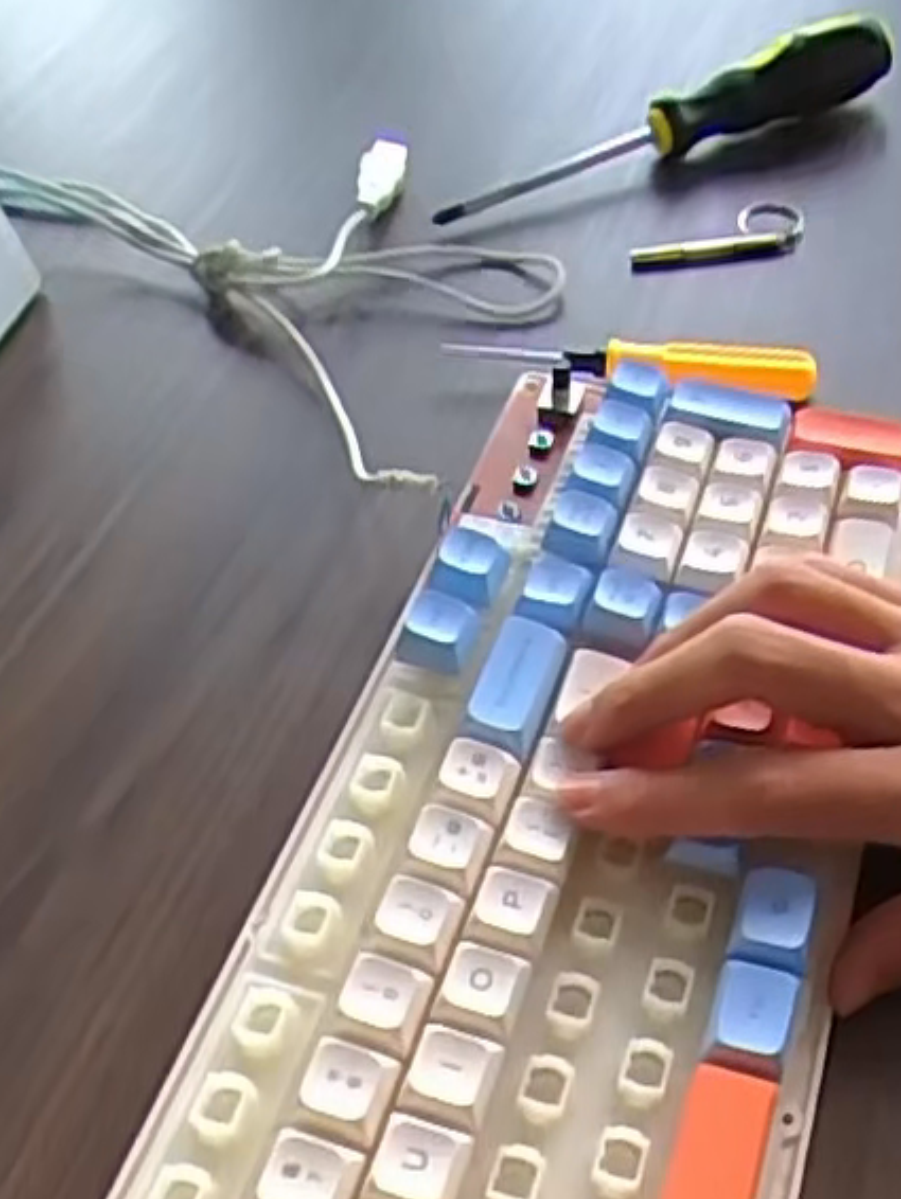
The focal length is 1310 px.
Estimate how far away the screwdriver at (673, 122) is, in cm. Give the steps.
Opposite edges: (436, 210), (891, 58)
Physical span across the line of sight ~ 19.6 cm
Span in the image = sqrt((891 - 436)**2 + (210 - 58)**2) = 480 px
Depth = focal length * physical span / span in the image = 1310 * 19.6 / 480 = 53.5 cm
